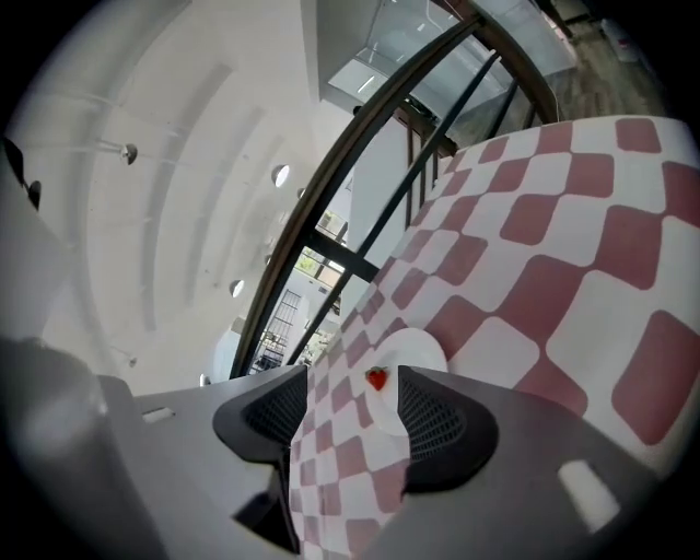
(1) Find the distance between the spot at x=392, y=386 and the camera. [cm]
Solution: I'd say 24.0 centimetres.
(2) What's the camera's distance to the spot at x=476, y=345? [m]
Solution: About 0.158 metres from the camera.
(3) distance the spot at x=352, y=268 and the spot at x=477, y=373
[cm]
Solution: I get 43.1 centimetres.
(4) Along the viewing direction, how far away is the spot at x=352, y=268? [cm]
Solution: It's 52.5 centimetres away.
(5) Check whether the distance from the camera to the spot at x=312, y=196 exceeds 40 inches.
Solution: No.
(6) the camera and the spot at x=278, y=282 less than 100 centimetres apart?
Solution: Yes.
